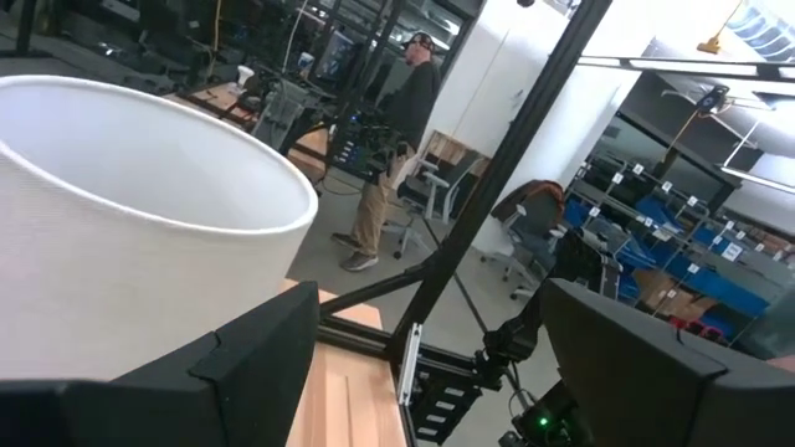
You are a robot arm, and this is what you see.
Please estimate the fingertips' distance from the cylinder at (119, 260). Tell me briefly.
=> 126 mm in a straight line.
